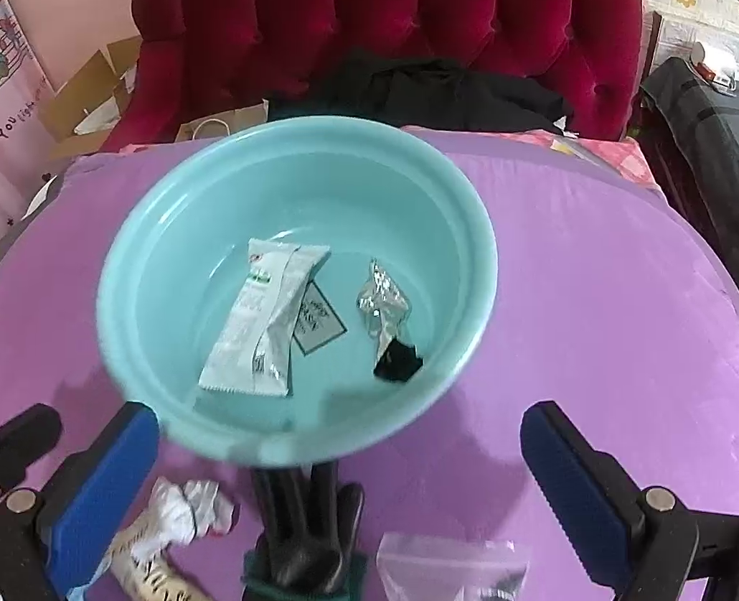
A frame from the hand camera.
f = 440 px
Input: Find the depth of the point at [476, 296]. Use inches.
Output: 9.8
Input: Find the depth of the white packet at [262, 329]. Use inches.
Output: 12.5
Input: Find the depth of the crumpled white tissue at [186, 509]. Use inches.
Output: 9.9
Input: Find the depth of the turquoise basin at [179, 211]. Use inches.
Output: 13.1
